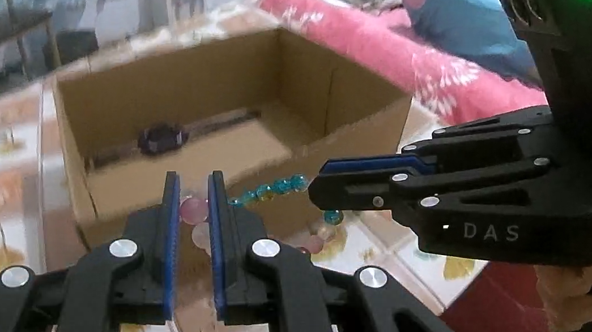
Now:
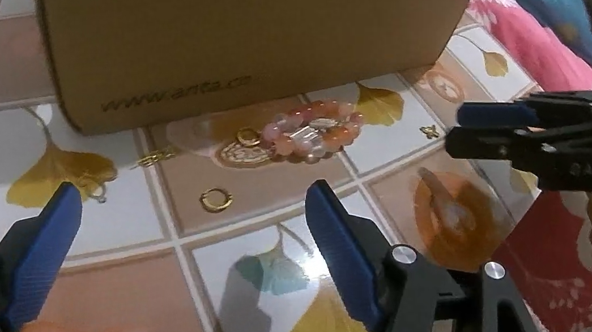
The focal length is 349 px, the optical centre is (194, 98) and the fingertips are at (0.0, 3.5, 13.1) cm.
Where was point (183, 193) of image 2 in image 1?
[190, 330]
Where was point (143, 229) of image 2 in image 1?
out of view
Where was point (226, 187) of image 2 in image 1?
[215, 322]
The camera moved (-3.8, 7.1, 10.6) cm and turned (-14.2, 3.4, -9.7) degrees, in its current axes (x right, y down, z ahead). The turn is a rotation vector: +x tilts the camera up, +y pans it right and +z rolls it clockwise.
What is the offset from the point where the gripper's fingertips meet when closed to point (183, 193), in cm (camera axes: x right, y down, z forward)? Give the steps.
Same point in image 1: (190, 330)
Lens distortion: too large to triangulate
Depth ~ 15.2 cm
Right of the camera ~ -0.5 cm
Down from the camera ~ 4.3 cm
Offset = (right, down, depth) - fingertips = (-0.5, 4.3, 15.2) - (0.0, 3.5, 13.1) = (-0.5, 0.8, 2.1) cm
Would the fingertips close on that exact spot? no
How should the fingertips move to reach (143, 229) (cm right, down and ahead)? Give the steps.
Same point in image 1: out of view, so can't triangulate
Depth ~ 13.8 cm
Right of the camera ~ -2.1 cm
Down from the camera ~ 5.5 cm
Offset = (right, down, depth) - fingertips = (-2.1, 5.5, 13.8) - (0.0, 3.5, 13.1) = (-2.1, 2.0, 0.7) cm
Would the fingertips close on that exact spot? no
